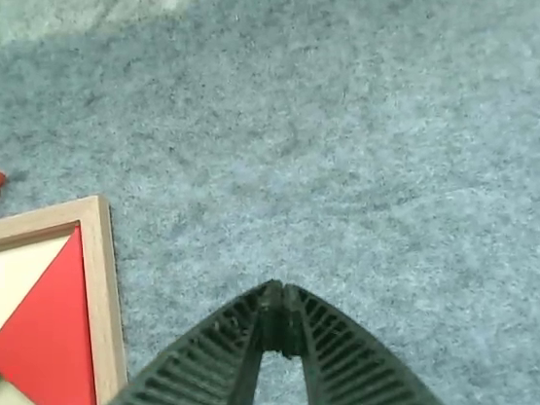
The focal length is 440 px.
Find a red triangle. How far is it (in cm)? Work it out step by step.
Position in the image: (40, 350)
Opposite edges: (1, 329), (88, 321)
Size in pixels = sqrt((88 - 1)**2 + (329 - 321)**2) = 87 px
True size ~ 3.9 cm
Distance = focal length * true size / size in pixels = 440 * 3.9 / 87 = 19.7 cm
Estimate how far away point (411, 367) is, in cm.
17.8
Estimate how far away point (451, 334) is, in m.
0.178
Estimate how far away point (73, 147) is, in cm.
22.0
